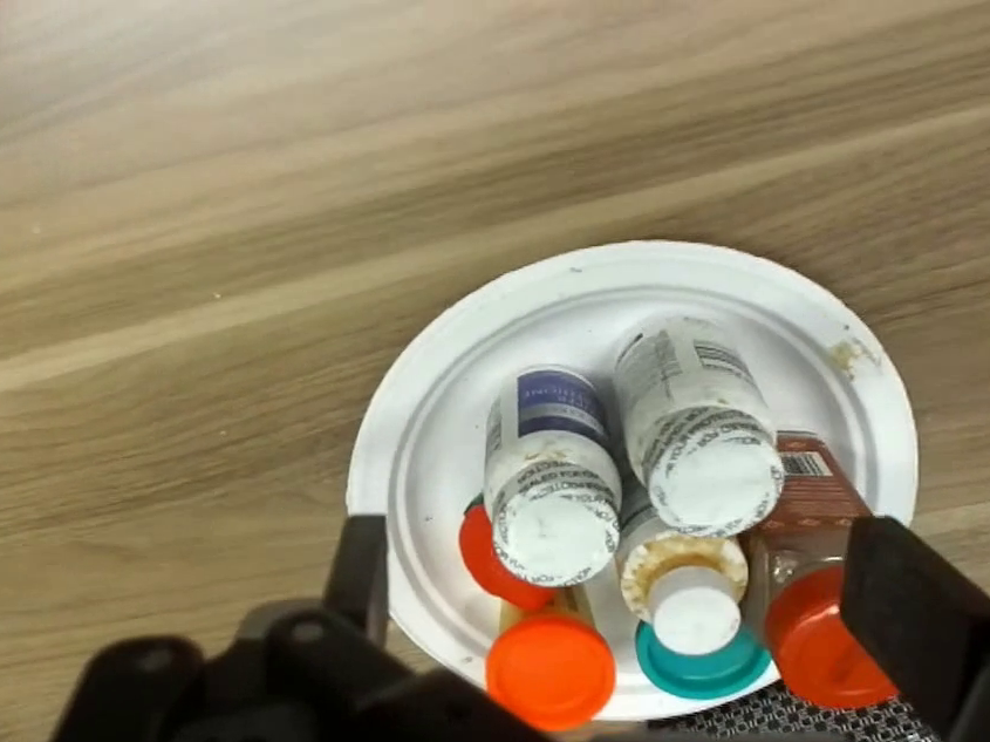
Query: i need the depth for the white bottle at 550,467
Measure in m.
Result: The depth is 0.27 metres.
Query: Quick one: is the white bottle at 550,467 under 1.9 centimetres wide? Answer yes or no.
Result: no
